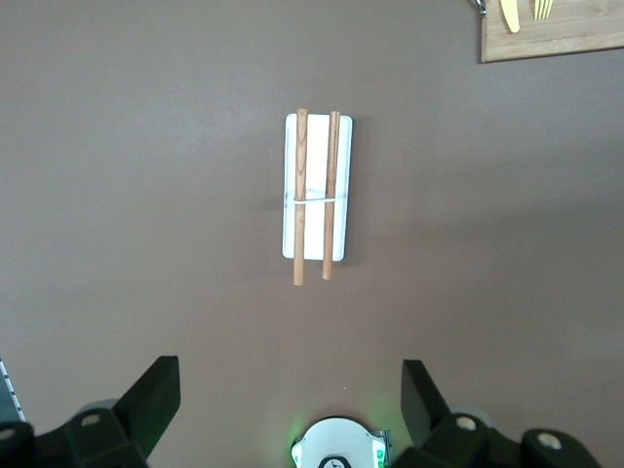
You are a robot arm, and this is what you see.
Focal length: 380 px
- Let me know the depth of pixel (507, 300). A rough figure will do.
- 26 in.
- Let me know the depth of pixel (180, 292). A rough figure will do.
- 27 in.
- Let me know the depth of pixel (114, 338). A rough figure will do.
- 29 in.
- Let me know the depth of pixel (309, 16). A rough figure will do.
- 22 in.
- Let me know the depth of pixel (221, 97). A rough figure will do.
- 24 in.
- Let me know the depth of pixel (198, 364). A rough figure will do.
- 29 in.
